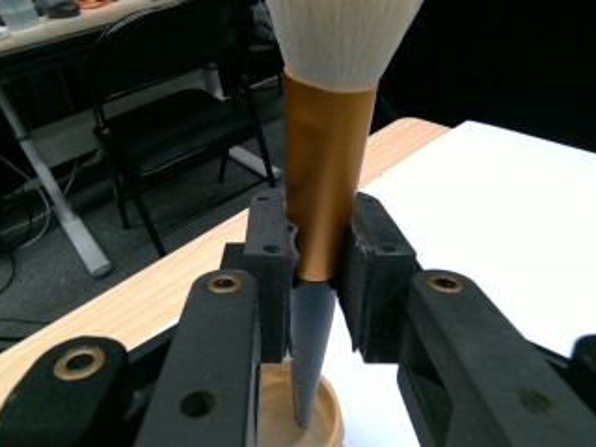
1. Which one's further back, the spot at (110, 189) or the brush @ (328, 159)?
spot at (110, 189)
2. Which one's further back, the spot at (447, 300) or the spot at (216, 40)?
spot at (216, 40)
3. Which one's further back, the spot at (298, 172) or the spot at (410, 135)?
spot at (410, 135)
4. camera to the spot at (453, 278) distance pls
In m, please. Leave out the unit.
0.078
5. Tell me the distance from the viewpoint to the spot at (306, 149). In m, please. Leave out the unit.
0.083
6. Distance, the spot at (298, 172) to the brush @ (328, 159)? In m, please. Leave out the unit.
0.008
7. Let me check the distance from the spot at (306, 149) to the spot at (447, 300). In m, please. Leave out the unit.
0.039
